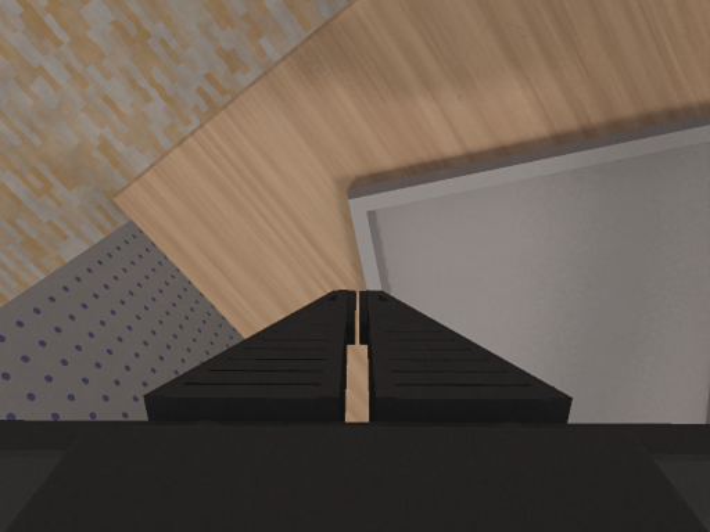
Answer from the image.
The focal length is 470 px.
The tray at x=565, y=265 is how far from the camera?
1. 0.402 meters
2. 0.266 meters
2.
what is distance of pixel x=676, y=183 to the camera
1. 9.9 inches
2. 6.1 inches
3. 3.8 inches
1.
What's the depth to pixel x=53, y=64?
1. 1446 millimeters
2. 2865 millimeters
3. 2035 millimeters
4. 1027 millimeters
4.
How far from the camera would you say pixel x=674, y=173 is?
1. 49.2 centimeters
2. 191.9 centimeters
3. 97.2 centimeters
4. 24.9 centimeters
4.
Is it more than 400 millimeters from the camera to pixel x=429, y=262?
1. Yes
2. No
2.
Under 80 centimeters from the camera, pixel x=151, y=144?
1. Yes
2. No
2.
